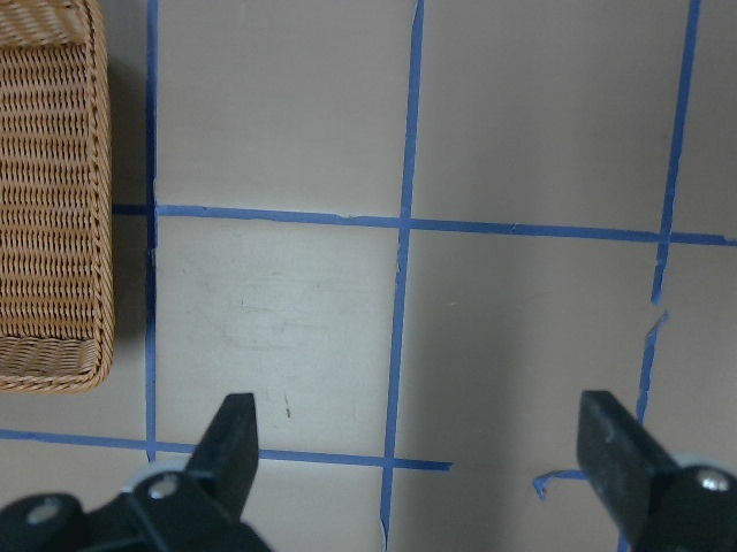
Which has the larger distance to the camera, the point at 540,25 or the point at 703,520?
[A] the point at 540,25
[B] the point at 703,520
Answer: [A] the point at 540,25
What's the distance to the point at 323,229 from the camera position?
[A] 50 centimeters
[B] 70 centimeters
Answer: [A] 50 centimeters
From where this photo was taken, how far away is the point at 260,123?
[A] 69 centimeters
[B] 49 centimeters
[C] 35 centimeters
[D] 25 centimeters
Answer: [B] 49 centimeters
What's the distance from my viewpoint to the point at 533,455?
[A] 110 centimeters
[B] 53 centimeters
Answer: [B] 53 centimeters
Less than 100 centimeters between the lens and the point at 504,182?
[A] No
[B] Yes
Answer: [B] Yes
Could you estimate how far the point at 546,344 is from the camera?
[A] 51 centimeters
[B] 79 centimeters
Answer: [A] 51 centimeters
For the log: distance between the point at 703,520 and the point at 504,182?
[A] 64 centimeters
[B] 43 centimeters
Answer: [B] 43 centimeters
